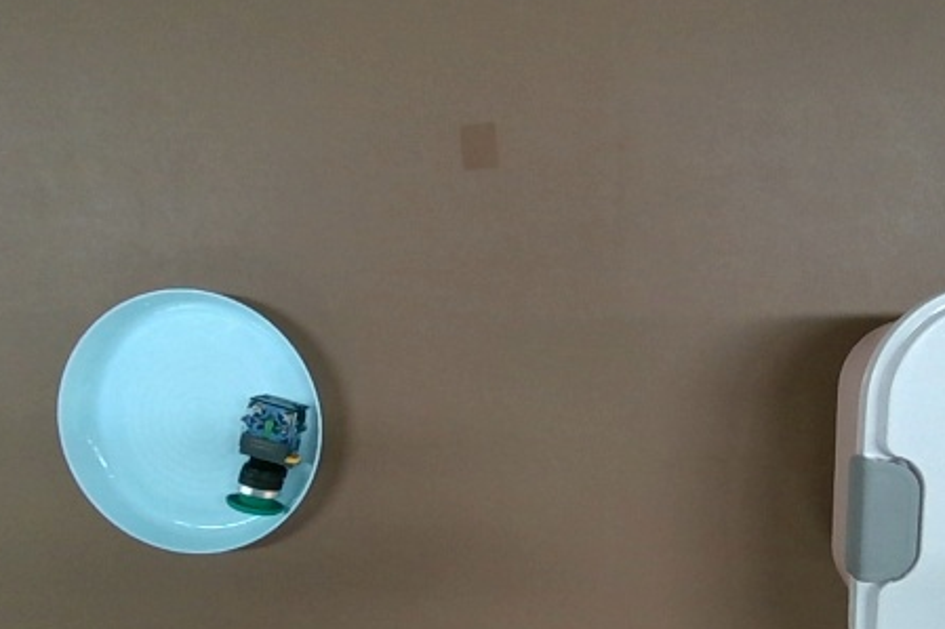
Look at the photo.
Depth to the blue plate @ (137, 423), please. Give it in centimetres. 57.8 cm
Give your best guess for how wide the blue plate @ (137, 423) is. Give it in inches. 7.3 in
